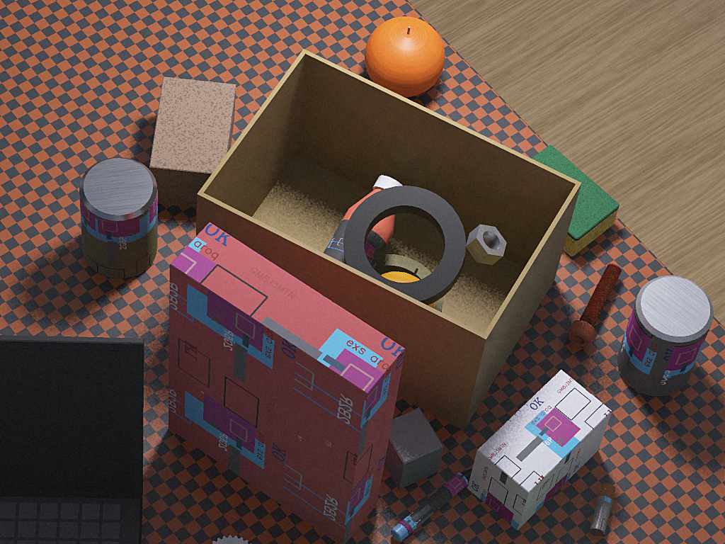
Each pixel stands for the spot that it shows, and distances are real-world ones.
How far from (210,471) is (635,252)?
49.8 centimetres

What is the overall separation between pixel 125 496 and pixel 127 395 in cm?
12.3

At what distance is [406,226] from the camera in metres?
2.233

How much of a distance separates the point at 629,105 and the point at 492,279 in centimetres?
116.5

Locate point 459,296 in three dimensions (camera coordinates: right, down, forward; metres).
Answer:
(0.096, 0.024, 2.193)

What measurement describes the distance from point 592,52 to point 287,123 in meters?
1.259

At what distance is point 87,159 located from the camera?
7.384 ft

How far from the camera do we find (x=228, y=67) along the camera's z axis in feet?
7.639

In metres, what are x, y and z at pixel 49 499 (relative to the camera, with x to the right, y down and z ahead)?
(-0.287, 0.208, 2.029)

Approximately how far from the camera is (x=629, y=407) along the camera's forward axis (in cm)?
214.3

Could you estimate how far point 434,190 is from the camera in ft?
7.202

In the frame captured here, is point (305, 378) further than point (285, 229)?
No

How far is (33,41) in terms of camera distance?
2327mm

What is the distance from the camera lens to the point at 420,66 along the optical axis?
2.269 meters

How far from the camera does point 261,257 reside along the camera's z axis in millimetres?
1861

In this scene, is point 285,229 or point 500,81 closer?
point 285,229

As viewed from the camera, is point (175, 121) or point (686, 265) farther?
point (686, 265)
